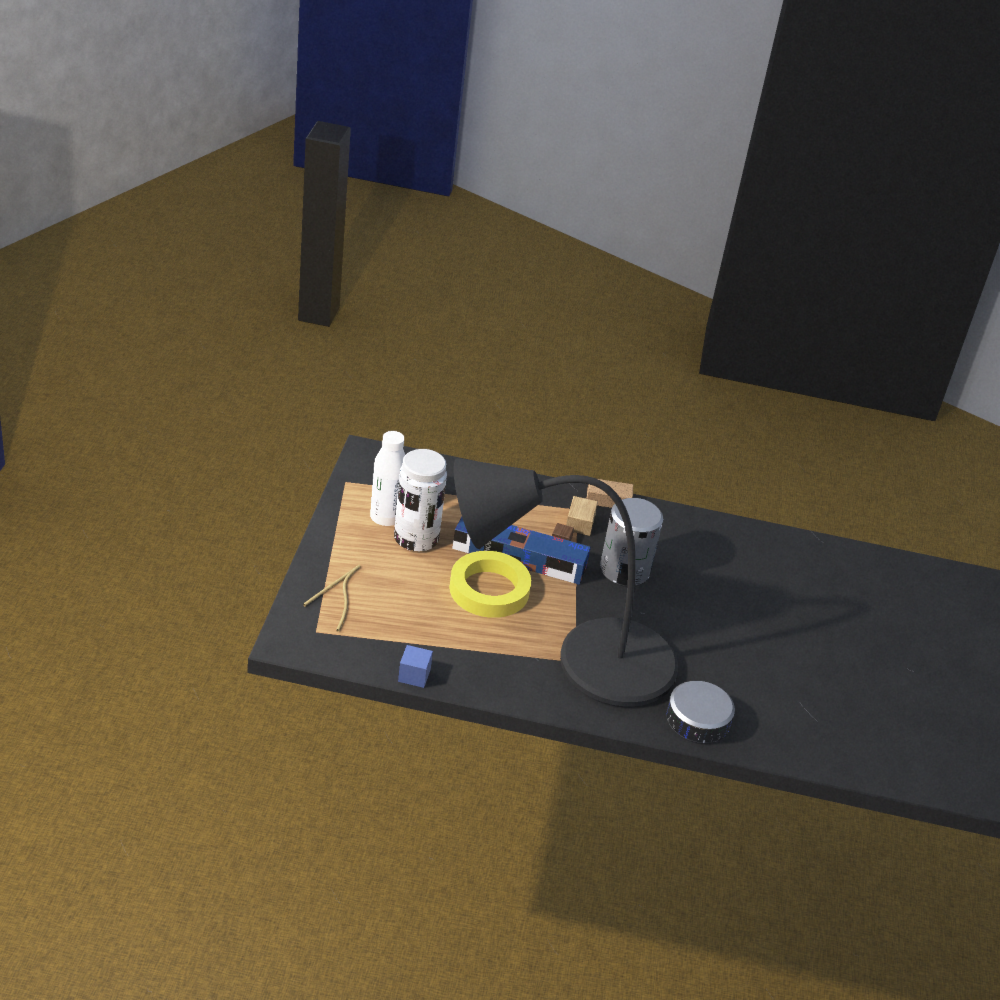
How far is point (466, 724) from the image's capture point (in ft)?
10.477

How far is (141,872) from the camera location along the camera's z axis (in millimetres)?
2824

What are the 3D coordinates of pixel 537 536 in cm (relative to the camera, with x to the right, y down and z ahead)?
(5.4, 5.2, 225.5)

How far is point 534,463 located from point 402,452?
1680 millimetres

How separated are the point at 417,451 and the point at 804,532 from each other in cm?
62.3

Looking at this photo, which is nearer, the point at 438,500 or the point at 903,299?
the point at 438,500

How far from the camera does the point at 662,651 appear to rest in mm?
2129

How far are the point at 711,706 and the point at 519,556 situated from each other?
0.372 m

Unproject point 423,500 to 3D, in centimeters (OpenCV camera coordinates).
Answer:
(-10.7, 0.1, 218.9)

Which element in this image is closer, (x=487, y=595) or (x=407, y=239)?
(x=487, y=595)

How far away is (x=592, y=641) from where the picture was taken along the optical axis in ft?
6.981

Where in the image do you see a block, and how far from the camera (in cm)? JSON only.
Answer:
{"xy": [415, 666], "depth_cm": 202.9}

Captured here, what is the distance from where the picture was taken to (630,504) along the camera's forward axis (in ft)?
7.285

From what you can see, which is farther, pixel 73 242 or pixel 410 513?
pixel 73 242

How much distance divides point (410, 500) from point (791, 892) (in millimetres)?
1260

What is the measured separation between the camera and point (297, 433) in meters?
3.878

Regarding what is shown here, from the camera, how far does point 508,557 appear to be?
223.3 cm

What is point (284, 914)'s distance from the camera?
2790 millimetres
